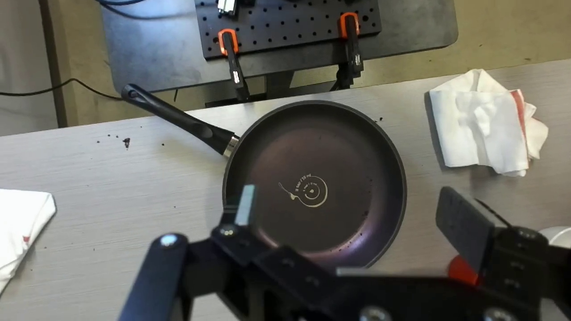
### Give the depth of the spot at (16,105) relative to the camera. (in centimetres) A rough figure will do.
~114 cm.

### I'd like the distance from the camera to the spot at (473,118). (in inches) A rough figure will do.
~24 in.

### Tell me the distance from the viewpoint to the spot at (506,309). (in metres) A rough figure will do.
~0.08 m.

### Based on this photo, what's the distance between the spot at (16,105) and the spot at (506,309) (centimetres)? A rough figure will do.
~146 cm.

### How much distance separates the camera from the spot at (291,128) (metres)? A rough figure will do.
~0.61 m.

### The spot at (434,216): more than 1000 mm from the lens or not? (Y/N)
N.

